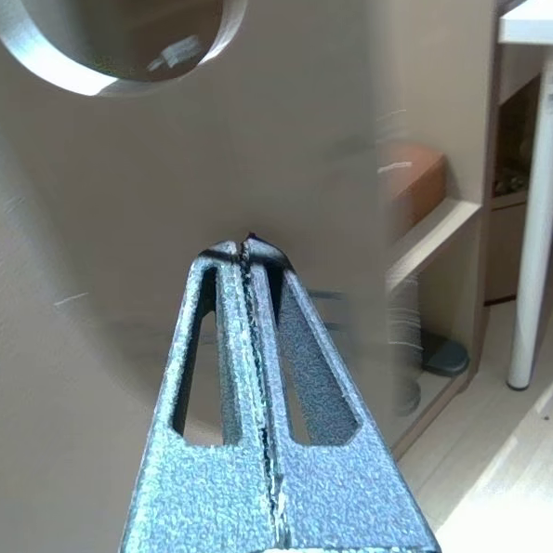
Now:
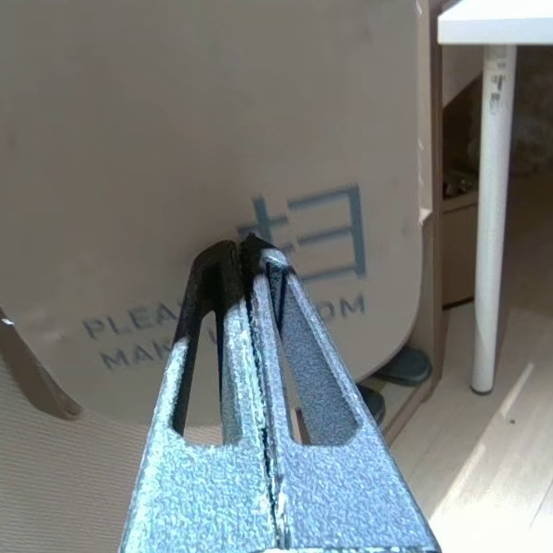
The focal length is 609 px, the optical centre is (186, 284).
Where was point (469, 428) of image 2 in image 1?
[503, 422]
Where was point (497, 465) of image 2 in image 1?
[528, 458]
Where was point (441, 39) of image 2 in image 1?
[504, 38]
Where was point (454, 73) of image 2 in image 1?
[515, 71]
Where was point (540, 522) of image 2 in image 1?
out of view
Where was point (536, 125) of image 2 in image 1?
out of view
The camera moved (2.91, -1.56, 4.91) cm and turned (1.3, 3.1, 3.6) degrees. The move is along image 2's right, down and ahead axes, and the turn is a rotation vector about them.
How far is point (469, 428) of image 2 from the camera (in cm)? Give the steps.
Match in image 1: (503, 422)
Lens distortion: small
With the camera's turn undone = (503, 422) rotated by (-1.3, -3.1, -3.6) degrees = (472, 414)
Parallax in y = 414 - 428 = -14 px
Pixels from centre = 414 - 284 = 130 px
Depth = (focal length * move down - pixels from centre * move ahead) / parallax = (609 * (-1.56) - 130 * 4.91) / (-14) = (-950.04 - 638.3) / (-14) = -1588.34 / (-14) = 113.5 cm
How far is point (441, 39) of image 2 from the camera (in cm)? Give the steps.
Match in image 1: (504, 38)
Lens distortion: small
With the camera's turn undone = (504, 38) rotated by (-1.3, -3.1, -3.6) degrees = (446, 42)
Parallax in x = 446 - 441 = 5 px, too small to triangulate
Depth ≈ 79.7 cm
